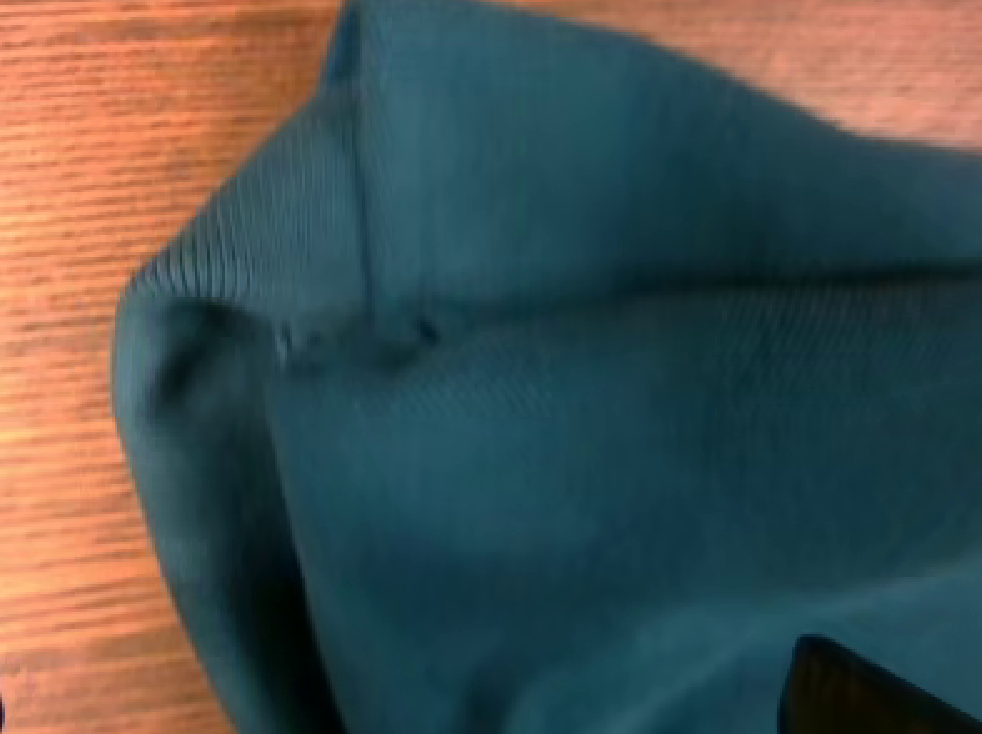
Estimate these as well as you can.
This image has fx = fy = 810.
Question: If the end effector should aim straight at the blue fabric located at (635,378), what in-plane move is needed?
1: left: 43 millimetres and up: 10 millimetres
2: right: 43 millimetres and up: 10 millimetres
Answer: 2

Question: how far is the blue fabric in front of gripper along the direction its pointing
1: 99 millimetres
2: 60 millimetres
3: 37 millimetres
4: 22 millimetres
Answer: 2

